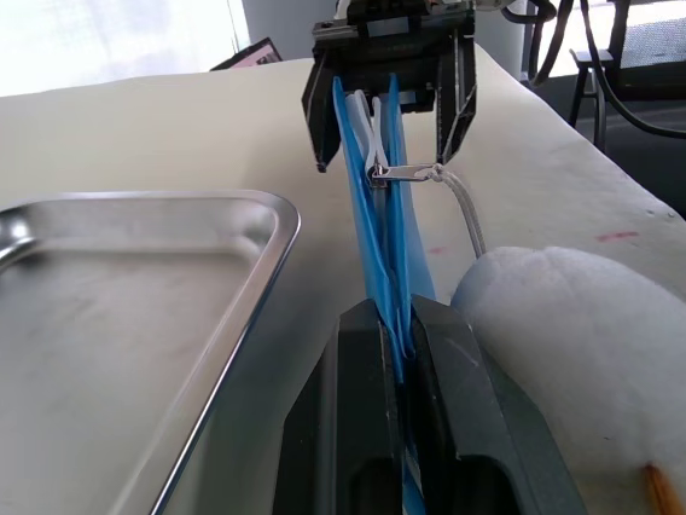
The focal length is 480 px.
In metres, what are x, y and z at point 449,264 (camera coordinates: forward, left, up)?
(0.239, -0.054, -0.003)

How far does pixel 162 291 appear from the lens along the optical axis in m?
0.245

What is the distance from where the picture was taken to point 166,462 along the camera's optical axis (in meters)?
0.136

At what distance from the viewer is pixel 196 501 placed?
15.0 centimetres

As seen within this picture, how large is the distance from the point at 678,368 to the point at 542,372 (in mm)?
21

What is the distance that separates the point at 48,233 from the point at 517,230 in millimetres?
280

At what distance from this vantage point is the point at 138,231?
0.280 metres

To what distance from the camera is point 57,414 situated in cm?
18.6

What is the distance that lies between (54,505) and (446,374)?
15.3 cm

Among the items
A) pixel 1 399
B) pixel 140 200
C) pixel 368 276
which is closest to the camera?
pixel 368 276

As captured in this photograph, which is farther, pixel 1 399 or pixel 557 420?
pixel 1 399

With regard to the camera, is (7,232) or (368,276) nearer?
(368,276)

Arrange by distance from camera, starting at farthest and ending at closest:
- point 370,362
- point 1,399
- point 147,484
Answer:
point 1,399 > point 147,484 > point 370,362

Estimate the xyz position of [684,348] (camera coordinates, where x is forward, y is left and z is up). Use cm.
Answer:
(7.4, -5.4, -1.4)

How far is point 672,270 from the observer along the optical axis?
0.695ft

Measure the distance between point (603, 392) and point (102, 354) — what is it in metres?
0.204

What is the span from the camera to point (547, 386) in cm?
8.2

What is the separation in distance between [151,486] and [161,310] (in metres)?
0.114

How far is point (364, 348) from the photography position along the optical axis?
0.073 metres

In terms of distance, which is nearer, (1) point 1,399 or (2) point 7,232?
(1) point 1,399

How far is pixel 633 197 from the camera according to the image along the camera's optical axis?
26.4cm

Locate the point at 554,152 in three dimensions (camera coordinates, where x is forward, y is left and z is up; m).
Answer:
(0.324, -0.146, 0.072)

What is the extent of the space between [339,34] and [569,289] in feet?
0.581
